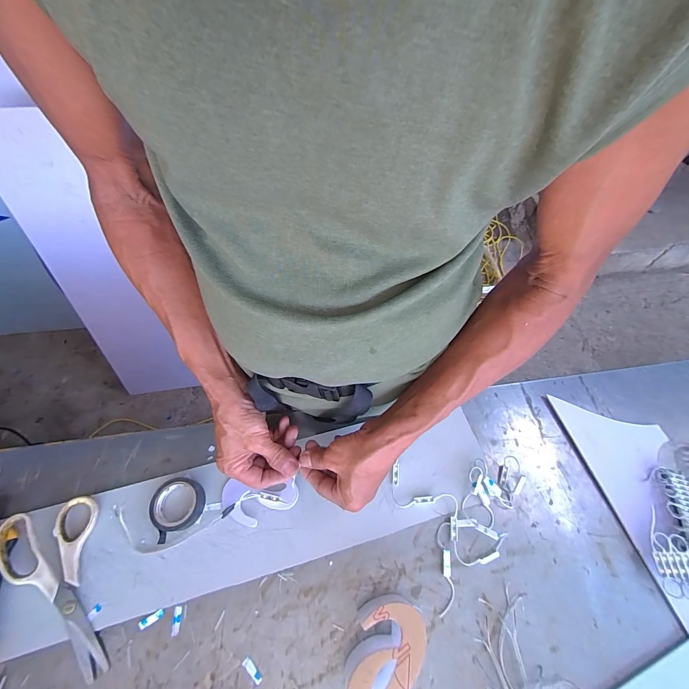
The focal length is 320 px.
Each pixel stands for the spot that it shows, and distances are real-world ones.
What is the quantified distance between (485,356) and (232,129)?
277mm

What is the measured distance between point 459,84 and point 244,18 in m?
0.10

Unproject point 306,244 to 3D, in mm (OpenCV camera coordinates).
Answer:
(-28, -74, 239)

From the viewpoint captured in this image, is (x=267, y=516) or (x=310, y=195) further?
(x=267, y=516)

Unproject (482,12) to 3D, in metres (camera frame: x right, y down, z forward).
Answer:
(0.055, -0.132, 0.129)

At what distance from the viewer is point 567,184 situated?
0.711 ft

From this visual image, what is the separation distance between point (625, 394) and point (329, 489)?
491 mm

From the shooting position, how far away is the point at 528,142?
180mm

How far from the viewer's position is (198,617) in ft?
1.15

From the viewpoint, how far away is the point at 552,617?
0.37m

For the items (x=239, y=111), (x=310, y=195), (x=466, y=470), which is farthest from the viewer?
(x=466, y=470)

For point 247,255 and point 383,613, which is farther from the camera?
point 383,613

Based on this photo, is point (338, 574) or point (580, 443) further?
point (580, 443)

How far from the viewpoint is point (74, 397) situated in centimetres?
121.1

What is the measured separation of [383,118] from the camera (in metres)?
0.16

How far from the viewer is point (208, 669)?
1.083 feet

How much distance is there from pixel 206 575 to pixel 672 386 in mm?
716

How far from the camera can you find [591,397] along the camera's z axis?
0.49m

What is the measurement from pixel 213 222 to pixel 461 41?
0.19 m

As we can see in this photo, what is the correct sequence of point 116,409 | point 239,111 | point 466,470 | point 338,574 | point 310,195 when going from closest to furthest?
1. point 239,111
2. point 310,195
3. point 338,574
4. point 466,470
5. point 116,409

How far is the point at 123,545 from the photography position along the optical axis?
0.37 meters

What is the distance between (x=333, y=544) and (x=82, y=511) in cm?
30.6

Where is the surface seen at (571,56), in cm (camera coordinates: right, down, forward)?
(9.8, -12.4, 13.9)
